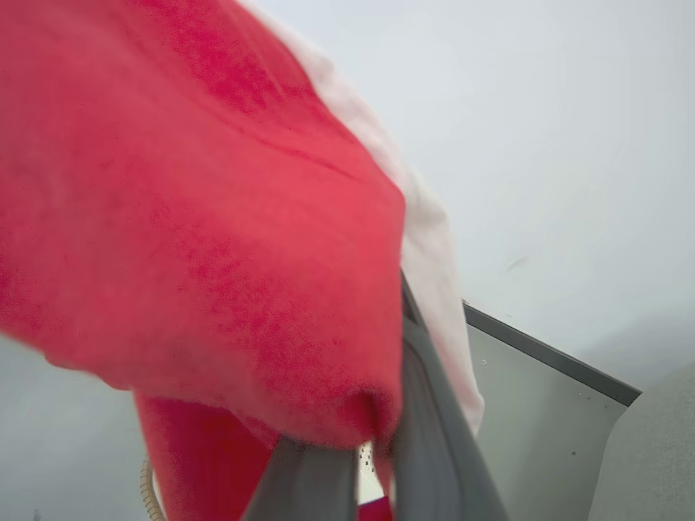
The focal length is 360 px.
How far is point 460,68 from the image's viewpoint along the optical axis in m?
0.425

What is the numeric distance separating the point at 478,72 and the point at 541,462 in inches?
21.54

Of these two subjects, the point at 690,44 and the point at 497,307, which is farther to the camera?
the point at 497,307

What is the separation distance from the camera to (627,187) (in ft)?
1.257

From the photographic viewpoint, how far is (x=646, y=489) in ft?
0.967

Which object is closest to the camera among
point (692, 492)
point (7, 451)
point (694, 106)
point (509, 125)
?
point (692, 492)

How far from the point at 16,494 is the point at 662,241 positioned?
3.044ft

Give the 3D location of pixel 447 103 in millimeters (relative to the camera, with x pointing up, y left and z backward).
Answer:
(204, -130, -460)

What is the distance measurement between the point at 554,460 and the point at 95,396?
0.746 metres

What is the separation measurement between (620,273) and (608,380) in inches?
8.59

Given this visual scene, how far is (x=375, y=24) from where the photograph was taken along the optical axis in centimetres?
45.9

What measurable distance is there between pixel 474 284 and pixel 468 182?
195 mm

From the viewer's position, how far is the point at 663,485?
0.280 meters

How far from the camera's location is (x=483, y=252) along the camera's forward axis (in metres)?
0.565

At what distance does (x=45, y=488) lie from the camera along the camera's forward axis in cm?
51.6

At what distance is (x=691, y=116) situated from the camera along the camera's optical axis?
1.027 ft

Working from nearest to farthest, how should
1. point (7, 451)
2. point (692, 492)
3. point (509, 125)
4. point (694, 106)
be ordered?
1. point (692, 492)
2. point (694, 106)
3. point (509, 125)
4. point (7, 451)

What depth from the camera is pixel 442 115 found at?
475 millimetres

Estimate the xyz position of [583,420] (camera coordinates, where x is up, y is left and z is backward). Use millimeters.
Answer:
(-256, -378, -559)

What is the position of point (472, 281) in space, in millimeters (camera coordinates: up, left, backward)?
(-37, -217, -617)

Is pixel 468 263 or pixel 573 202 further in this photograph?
pixel 468 263

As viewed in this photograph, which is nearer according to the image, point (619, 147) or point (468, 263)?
point (619, 147)

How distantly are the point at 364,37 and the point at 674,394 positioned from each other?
1.805 feet
